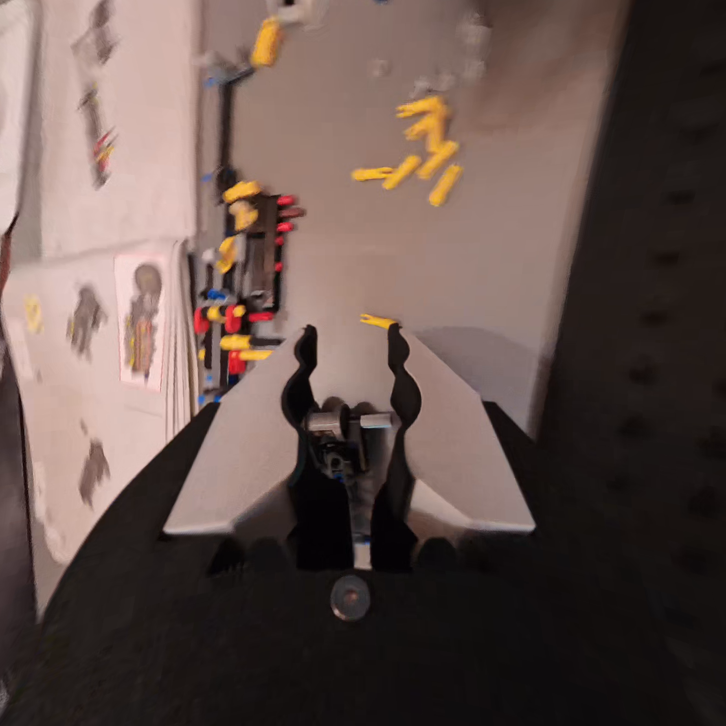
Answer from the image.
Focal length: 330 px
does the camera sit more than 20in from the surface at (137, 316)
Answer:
no
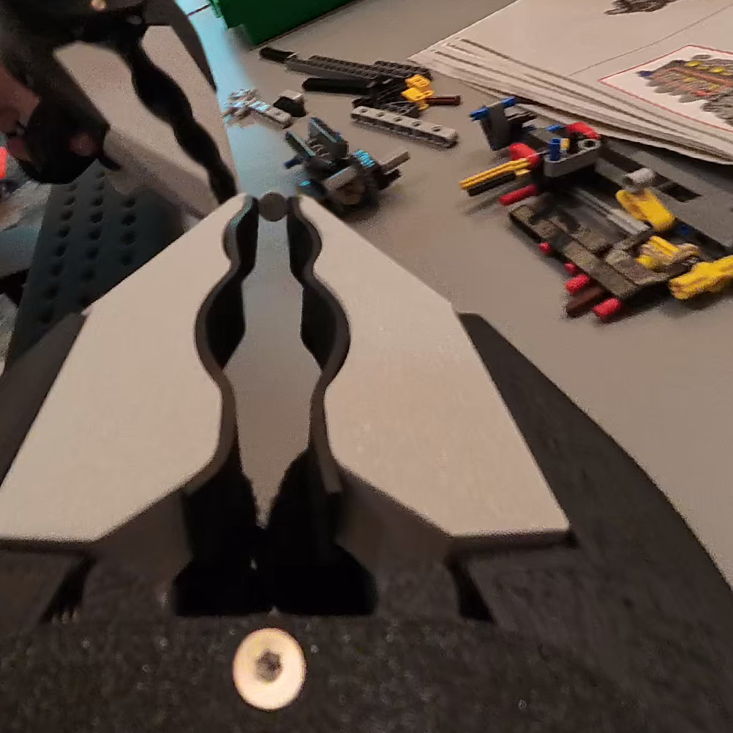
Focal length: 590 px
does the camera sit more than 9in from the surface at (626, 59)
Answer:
yes
